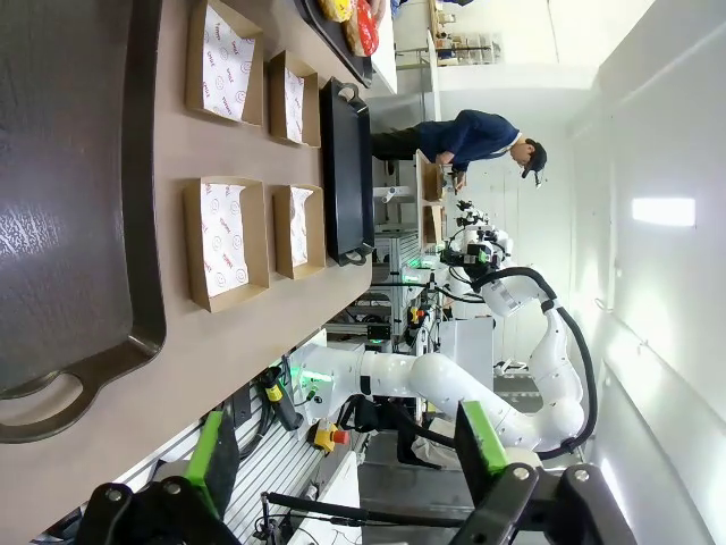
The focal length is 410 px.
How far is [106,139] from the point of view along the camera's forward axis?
0.979ft

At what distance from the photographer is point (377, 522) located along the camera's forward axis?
66.7cm

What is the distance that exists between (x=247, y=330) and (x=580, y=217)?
4.76 meters

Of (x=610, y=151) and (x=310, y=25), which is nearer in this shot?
(x=310, y=25)

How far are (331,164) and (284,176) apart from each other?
0.16 meters

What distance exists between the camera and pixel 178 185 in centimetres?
40.9

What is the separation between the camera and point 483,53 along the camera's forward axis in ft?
13.11

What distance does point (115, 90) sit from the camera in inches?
11.79

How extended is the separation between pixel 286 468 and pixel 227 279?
0.65 metres

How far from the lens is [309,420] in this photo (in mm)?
1048

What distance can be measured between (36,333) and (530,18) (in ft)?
16.68

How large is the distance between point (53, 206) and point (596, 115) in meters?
4.49

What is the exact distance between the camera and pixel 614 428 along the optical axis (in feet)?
10.06

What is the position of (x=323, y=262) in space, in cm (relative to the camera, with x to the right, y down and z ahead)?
(-5.9, -3.3, 75.9)

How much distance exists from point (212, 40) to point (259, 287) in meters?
0.33

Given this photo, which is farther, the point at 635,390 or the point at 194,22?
the point at 635,390

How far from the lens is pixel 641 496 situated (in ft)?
7.39

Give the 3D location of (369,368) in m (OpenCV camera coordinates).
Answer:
(0.033, 0.218, 1.008)

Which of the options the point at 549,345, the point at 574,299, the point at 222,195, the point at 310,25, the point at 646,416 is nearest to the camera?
the point at 222,195

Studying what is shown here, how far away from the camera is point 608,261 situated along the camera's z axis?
3.49 meters

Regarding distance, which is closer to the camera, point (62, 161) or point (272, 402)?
point (62, 161)

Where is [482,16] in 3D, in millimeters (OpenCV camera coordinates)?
(1453, -3025, 3887)

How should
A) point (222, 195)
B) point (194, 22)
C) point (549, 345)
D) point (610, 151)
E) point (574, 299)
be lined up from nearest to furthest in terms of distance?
point (194, 22) → point (222, 195) → point (549, 345) → point (610, 151) → point (574, 299)
